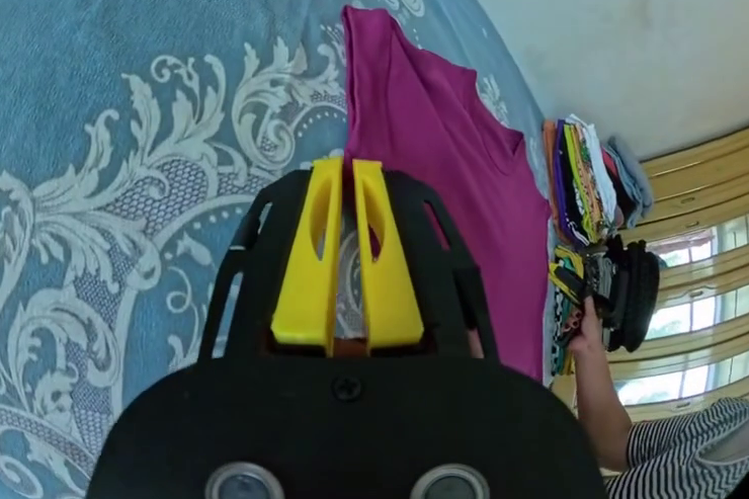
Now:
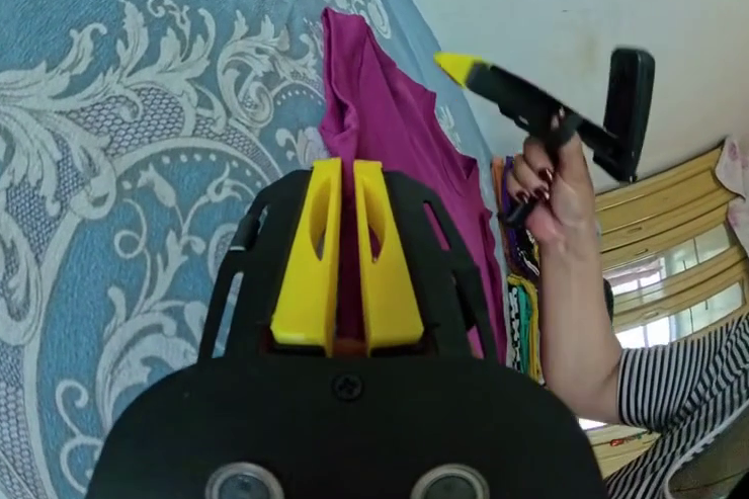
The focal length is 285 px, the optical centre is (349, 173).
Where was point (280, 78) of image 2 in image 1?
[299, 106]
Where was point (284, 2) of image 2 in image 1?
[298, 13]
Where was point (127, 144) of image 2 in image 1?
[161, 220]
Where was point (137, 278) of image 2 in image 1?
[188, 326]
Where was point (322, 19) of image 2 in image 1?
[342, 20]
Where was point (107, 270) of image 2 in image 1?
[165, 324]
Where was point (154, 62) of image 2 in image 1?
[170, 133]
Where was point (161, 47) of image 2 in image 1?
[173, 114]
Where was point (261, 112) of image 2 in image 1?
[282, 151]
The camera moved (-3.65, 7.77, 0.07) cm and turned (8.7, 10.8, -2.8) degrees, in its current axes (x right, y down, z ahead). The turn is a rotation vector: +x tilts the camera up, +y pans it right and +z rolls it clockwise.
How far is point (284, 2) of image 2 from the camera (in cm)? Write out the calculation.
Match in image 1: (298, 13)
Lens distortion: too large to triangulate
Estimated depth ~ 36.6 cm
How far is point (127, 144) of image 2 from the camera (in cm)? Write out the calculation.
Match in image 1: (161, 220)
Lens distortion: too large to triangulate
Estimated depth ~ 16.1 cm
